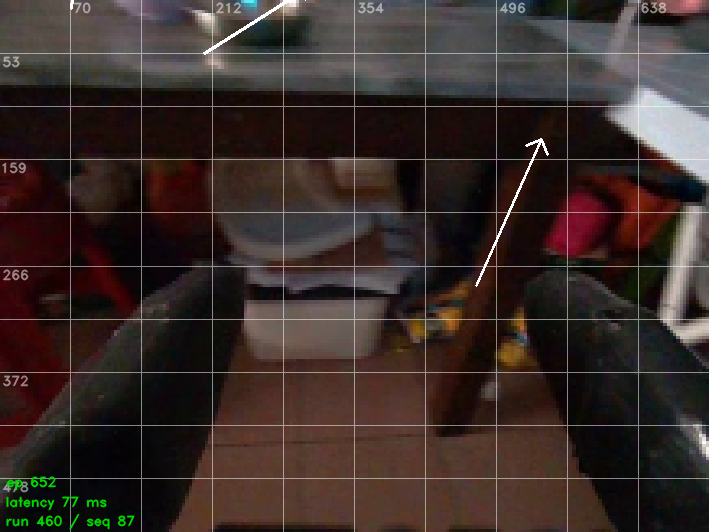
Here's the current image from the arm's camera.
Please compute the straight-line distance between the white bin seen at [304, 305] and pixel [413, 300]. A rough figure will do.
It's about 24 centimetres.

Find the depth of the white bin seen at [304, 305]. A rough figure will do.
About 83 centimetres.

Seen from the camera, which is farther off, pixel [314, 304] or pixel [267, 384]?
That would be pixel [267, 384].

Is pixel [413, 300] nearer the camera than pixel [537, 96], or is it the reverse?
Pixel [537, 96] sits closer.

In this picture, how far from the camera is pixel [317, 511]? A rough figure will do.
Estimated at 77 centimetres.

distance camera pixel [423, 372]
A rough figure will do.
100 centimetres or so.

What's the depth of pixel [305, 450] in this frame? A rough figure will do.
The depth is 85 centimetres.

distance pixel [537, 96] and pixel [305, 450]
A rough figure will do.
approx 73 centimetres

